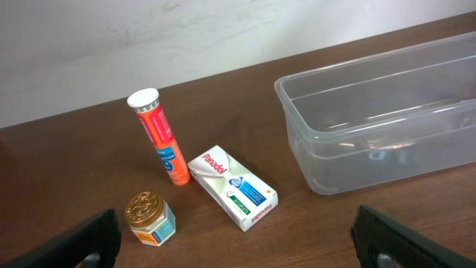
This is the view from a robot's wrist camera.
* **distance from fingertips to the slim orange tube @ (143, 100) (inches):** 8
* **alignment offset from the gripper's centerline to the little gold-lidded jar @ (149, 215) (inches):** left by 4 and down by 4
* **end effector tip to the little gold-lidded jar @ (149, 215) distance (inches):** 7
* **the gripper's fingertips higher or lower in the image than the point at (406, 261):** higher
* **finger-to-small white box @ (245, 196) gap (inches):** 7
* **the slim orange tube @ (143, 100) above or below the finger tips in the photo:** above
